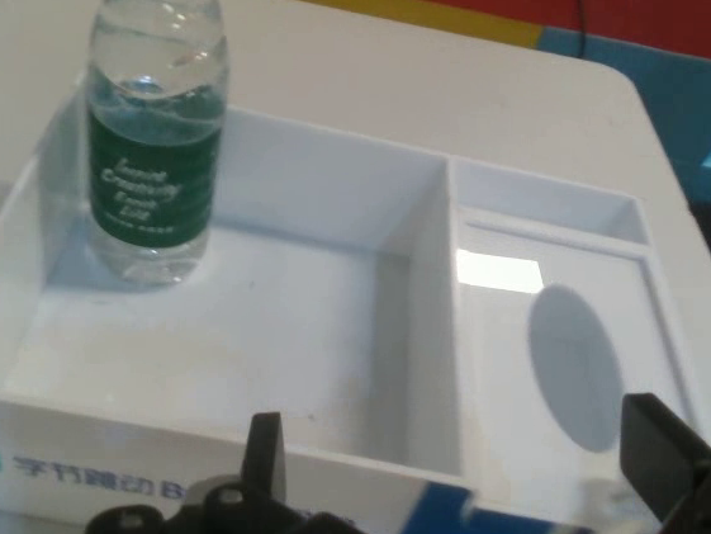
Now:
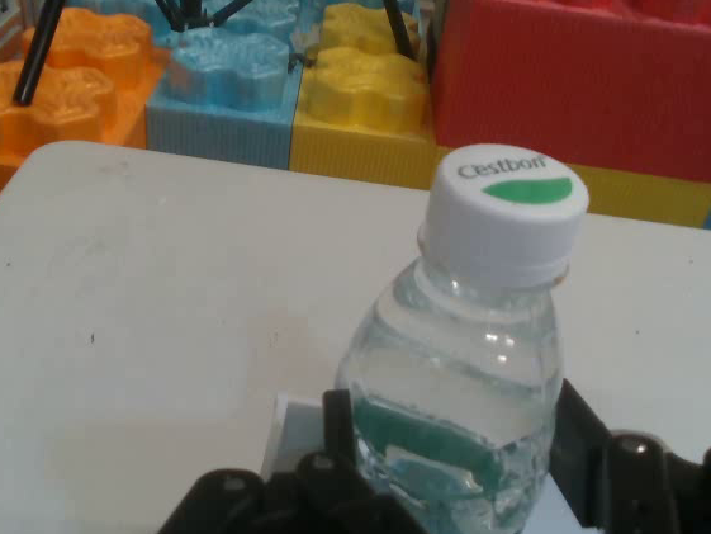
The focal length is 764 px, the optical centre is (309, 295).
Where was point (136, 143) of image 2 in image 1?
out of view
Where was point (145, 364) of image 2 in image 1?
[10, 91]
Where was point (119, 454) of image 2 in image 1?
out of view
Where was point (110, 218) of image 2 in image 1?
out of view
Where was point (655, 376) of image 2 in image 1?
[401, 130]
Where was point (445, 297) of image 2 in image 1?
out of view
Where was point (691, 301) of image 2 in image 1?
[448, 86]
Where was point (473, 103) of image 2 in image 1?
out of view
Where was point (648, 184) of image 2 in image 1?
[485, 22]
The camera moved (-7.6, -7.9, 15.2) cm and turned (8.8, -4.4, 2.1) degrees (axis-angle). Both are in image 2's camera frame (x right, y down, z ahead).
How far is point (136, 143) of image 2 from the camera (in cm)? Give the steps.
In image 1: out of view, so can't triangulate
Estimated depth ≈ 75.4 cm
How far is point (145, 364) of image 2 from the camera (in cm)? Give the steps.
In image 1: (10, 91)
Lens distortion: small
With the camera's turn undone = (10, 91) rotated by (-8.8, 4.4, -2.1) degrees = (78, 226)
Shift in y = 226 - 364 = -138 px
Pixels from centre = 226 - 295 = -69 px
Depth = (focal length · move down - pixels from centre · move ahead) / shift = (764 · (-7.9) - (-69) · 15.2) / (-138) = (-6035.6 - (-1048.8)) / (-138) = -4986.8 / (-138) = 36.1 cm
